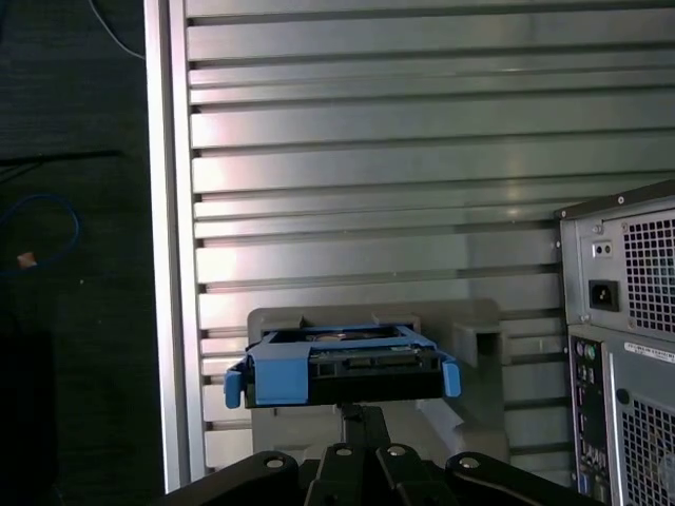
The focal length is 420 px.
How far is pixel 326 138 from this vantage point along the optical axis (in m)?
0.37

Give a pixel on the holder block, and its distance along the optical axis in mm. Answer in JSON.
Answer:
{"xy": [475, 328], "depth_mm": 325}

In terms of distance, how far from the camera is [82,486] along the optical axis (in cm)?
114.1

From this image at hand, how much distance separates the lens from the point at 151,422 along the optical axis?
3.777 feet

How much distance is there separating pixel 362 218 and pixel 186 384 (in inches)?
8.34

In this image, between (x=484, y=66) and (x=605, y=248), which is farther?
(x=484, y=66)

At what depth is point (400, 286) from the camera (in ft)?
1.20

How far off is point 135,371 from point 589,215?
1180 millimetres

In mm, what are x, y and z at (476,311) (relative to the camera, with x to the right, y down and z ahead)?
(120, 46, 362)

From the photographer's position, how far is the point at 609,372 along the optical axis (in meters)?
0.31

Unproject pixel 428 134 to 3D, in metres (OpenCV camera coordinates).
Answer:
(0.081, -0.111, 0.372)

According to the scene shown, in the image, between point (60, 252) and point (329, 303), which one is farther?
point (60, 252)

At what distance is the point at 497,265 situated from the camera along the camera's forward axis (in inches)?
14.53

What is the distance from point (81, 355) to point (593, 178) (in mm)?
1277

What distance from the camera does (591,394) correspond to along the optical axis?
1.077 ft

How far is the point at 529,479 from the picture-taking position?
98 millimetres

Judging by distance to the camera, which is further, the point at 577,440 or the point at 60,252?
the point at 60,252

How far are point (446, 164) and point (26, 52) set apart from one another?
1.40m
